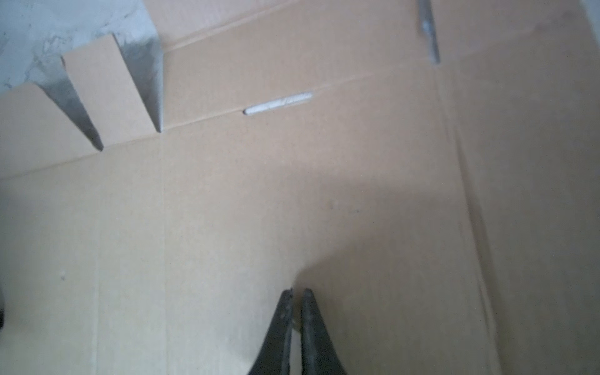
(1) does the camera sit more than 5.1 cm from the panel at [243, 201]
Yes or no?
Solution: Yes.
(2) How much distance lies between the point at [479, 263] and the small slit at [277, 103], point to point? A rough figure will do.
Solution: 11 cm.
(3) Estimate the real-world distance between the point at [221, 288] and the point at [524, 172]. A rough figure will do.
Solution: 14 cm.
